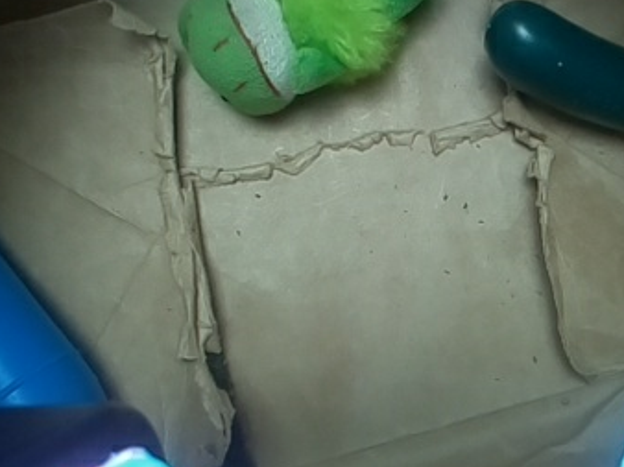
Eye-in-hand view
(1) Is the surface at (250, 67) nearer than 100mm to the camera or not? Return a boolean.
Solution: False
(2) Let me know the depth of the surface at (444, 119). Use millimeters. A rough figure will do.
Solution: 185mm
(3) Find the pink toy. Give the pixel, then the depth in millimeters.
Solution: Pink toy not found
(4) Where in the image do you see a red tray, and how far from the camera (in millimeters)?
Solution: Not in the image
